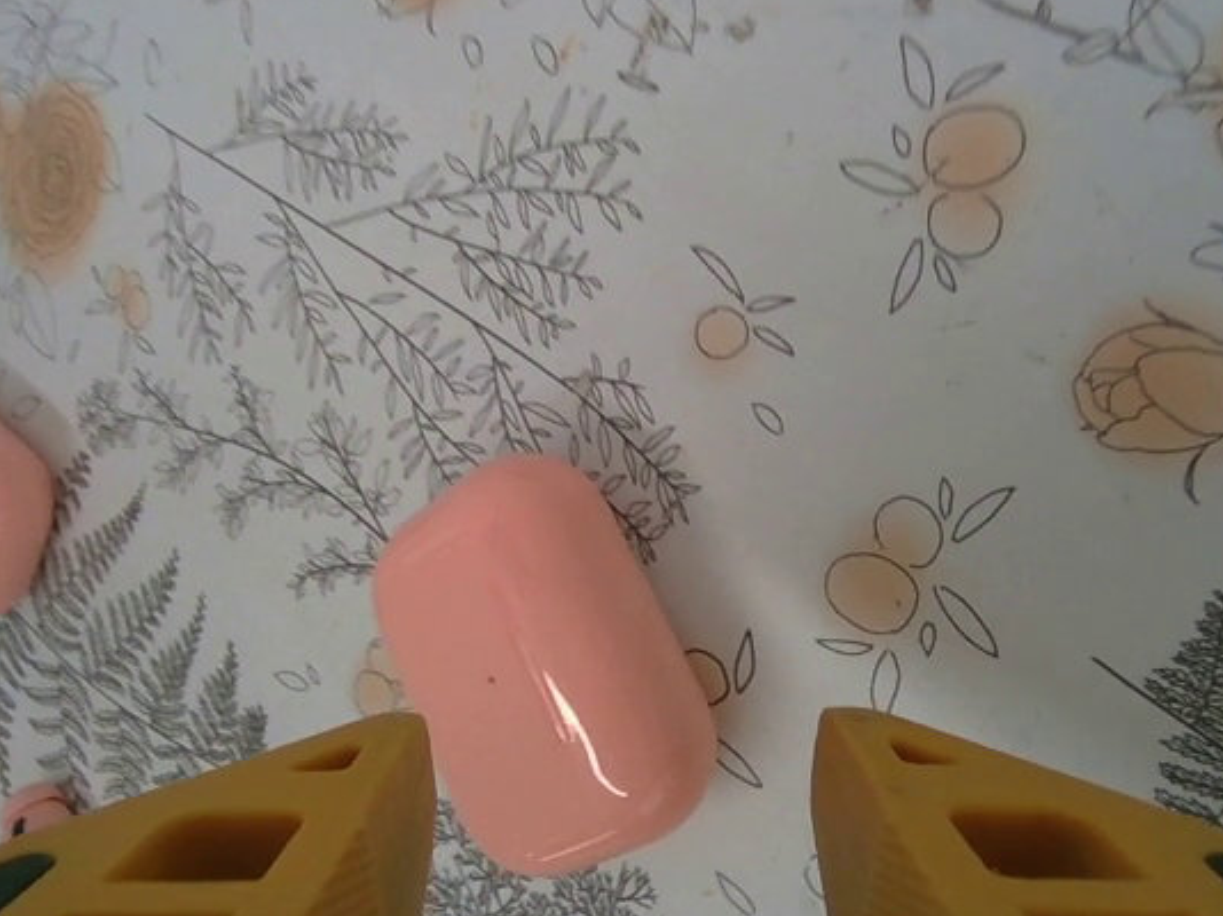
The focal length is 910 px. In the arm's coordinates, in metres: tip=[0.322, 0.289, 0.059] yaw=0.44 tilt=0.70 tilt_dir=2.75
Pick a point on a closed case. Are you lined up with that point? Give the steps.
Closed case: at (541, 660)
Where the gripper would land if lowered vertically: (770, 672)
Offset right in the picture ≈ -0.025 m
Offset up in the picture ≈ 0.003 m
Picture right, in the arm's axes = (cos(yaw), sin(yaw)) = (cos(0.44), sin(0.44)) = (0.905, 0.426)
Picture up, in the arm's axes = (-sin(yaw), cos(yaw)) = (-0.426, 0.905)
Move = offset right × picture right + offset up × picture up = -0.025 × (0.905, 0.426) + 0.003 × (-0.426, 0.905) = (-0.024, -0.008) m
Goal = tip + move = (0.322, 0.289) + (-0.024, -0.008) = (0.298, 0.281) m
Distance to move = √((-0.024)² + (-0.008)²) = 0.025 m
Lined up (within 0.02 m)? 0.025 ≥ 0.02, so no
